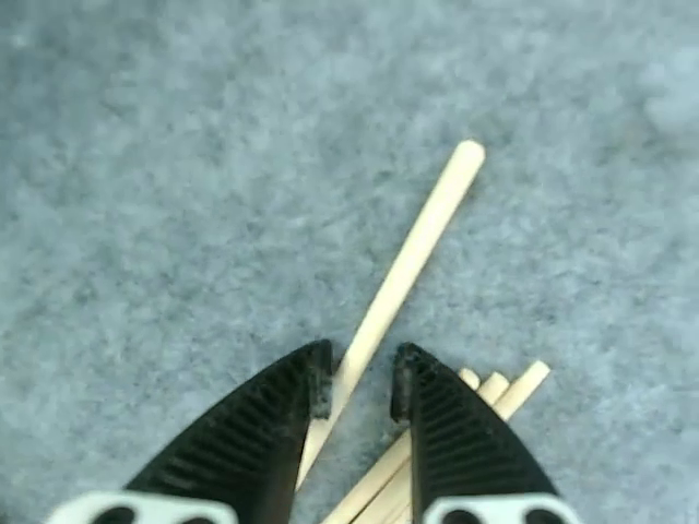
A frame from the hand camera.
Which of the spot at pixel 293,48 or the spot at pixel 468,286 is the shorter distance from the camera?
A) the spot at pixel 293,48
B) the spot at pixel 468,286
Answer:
A)
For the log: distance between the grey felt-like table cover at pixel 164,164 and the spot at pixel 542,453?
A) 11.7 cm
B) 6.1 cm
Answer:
A)
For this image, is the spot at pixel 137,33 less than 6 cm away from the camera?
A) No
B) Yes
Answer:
A)
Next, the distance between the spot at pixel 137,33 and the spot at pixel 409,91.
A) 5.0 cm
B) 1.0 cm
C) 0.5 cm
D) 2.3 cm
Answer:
A)
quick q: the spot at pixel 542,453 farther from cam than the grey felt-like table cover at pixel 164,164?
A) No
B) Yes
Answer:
B)
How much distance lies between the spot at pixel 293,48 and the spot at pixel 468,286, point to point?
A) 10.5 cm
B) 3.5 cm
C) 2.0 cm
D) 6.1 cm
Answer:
D)
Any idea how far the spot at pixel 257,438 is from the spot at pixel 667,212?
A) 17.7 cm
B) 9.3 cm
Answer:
B)
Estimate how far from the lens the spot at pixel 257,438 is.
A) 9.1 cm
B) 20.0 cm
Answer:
A)
